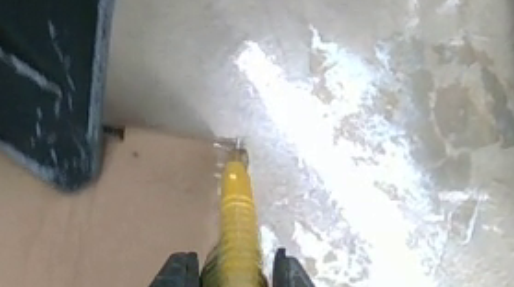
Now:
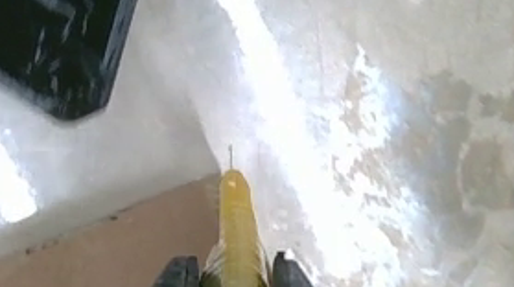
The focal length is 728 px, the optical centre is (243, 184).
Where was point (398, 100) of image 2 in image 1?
[360, 66]
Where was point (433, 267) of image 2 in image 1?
[435, 213]
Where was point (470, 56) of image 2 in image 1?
[414, 14]
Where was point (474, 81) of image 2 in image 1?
[424, 35]
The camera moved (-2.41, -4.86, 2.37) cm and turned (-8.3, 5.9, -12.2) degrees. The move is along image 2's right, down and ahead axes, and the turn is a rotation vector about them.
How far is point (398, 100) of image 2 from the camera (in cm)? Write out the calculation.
Same point in image 1: (360, 66)
Lens distortion: small
With the camera's turn undone = (360, 66) rotated by (8.3, -5.9, 12.2) degrees = (321, -22)
Shift in y = -22 - 100 = -122 px
Pixels from centre = -22 - 184 = -206 px
Depth = (focal length * move down - pixels from centre * move ahead) / shift = (728 * (-4.86) - (-206) * 2.37) / (-122) = (-3538.08 - (-488.22)) / (-122) = -3049.86 / (-122) = 25.0 cm
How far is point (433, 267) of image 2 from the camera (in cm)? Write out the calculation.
Same point in image 1: (435, 213)
Lens distortion: small
With the camera's turn undone = (435, 213) rotated by (8.3, -5.9, 12.2) degrees = (358, 140)
Shift in y = 140 - 267 = -127 px
Pixels from centre = 140 - 184 = -44 px
Depth = (focal length * move down - pixels from centre * move ahead) / shift = (728 * (-4.86) - (-44) * 2.37) / (-127) = (-3538.08 - (-104.28)) / (-127) = -3433.8 / (-127) = 27.0 cm
